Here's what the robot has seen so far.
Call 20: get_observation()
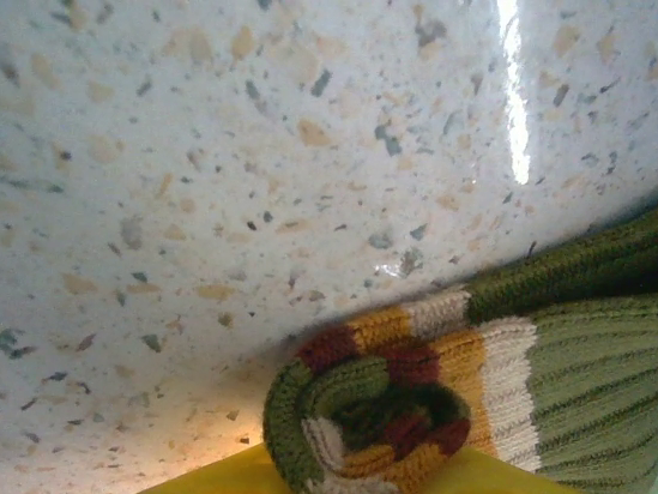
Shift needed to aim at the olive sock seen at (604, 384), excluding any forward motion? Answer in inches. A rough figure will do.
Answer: 2 right, 0 up
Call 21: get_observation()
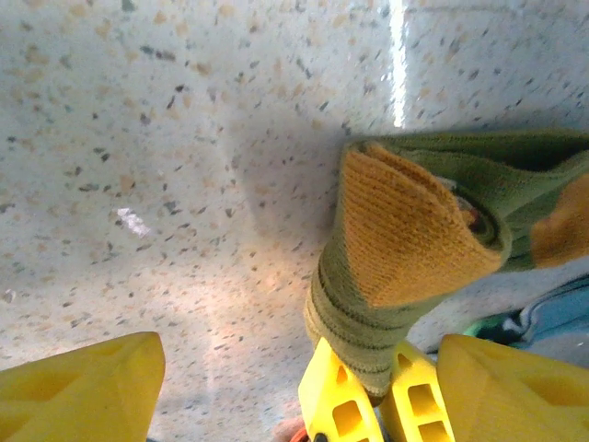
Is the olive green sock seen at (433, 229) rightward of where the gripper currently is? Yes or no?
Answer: yes
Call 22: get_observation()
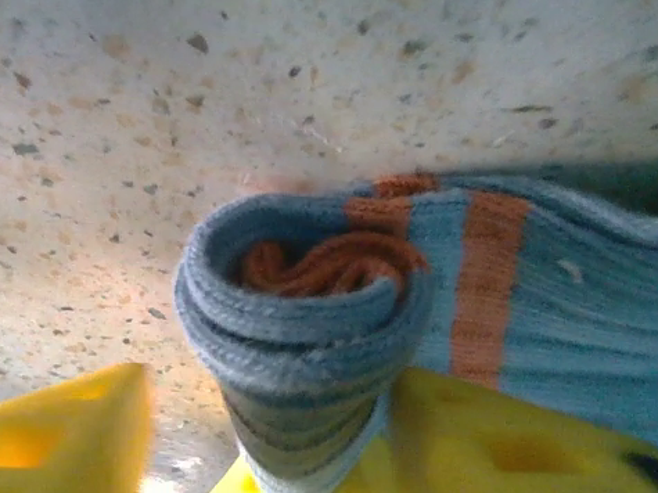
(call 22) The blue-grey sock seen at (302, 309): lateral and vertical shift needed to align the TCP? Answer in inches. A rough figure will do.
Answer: 0 right, 1 up
